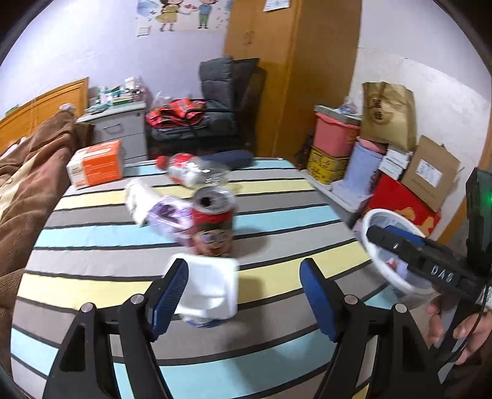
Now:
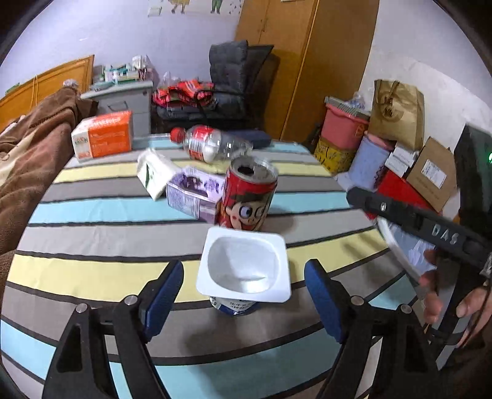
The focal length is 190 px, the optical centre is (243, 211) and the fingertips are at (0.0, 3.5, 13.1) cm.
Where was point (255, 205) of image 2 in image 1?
[216, 232]
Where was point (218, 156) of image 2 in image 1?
[198, 180]
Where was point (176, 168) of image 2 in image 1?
[158, 196]
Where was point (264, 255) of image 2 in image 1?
[218, 277]
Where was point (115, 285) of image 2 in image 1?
[107, 301]
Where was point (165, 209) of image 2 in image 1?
[148, 234]
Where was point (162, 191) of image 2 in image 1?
[146, 219]
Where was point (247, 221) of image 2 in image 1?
[213, 245]
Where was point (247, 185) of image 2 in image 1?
[205, 216]
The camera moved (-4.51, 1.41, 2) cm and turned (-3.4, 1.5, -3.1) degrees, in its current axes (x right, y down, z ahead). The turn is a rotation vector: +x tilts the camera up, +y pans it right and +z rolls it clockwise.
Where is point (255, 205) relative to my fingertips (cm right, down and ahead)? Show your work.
Same point in image 1: (216, 232)
Lens distortion: small
Without the rotation = (216, 232) rotated by (3.4, -1.5, 3.1) degrees = (210, 219)
Shift in x = 210 − 255 = -45 px
Pixels from centre = 210 − 243 = -33 px
Depth = (focal length × move right − pixels from centre × move ahead) ÷ shift = (190 × (-4.51) − (-33) × 2) ÷ (-45) = (-856.9 − (-66)) ÷ (-45) = -790.9 ÷ (-45) = 17.6 cm
Right of the camera = (x − centre x) × depth ÷ focal length = (255 − 243) × 17.6 ÷ 190 = 1.1 cm
Down from the camera = (y − centre y) × depth ÷ focal length = (205 − 211) × 17.6 ÷ 190 = -0.6 cm
From the fingertips = (right, down, depth) − fingertips = (1.1, -0.6, 17.6) − (0.0, 3.5, 13.1) = (1.1, -4.1, 4.5) cm
Is that point where the fingertips would close? no
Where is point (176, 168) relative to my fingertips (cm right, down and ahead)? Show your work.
Same point in image 1: (158, 196)
Lens distortion: too large to triangulate
Depth by eye ≈ 24.2 cm
Right of the camera ≈ -9.0 cm
Down from the camera ≈ -5.9 cm
From the fingertips = (right, down, depth) − fingertips = (-9.0, -5.9, 24.2) − (0.0, 3.5, 13.1) = (-9.0, -9.4, 11.1) cm
Is that point where the fingertips would close? no
